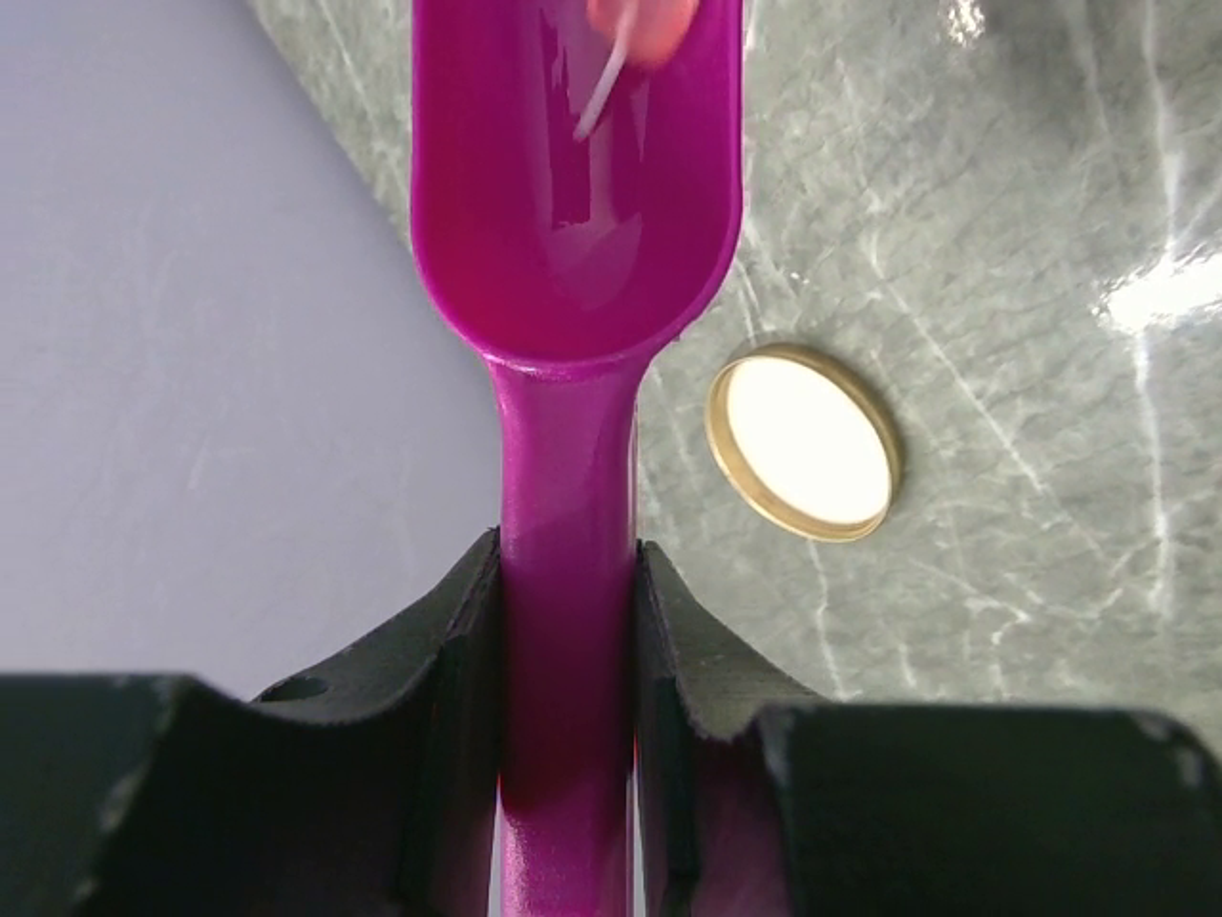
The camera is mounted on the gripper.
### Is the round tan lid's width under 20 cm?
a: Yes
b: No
a

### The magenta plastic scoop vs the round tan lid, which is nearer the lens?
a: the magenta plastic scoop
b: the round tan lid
a

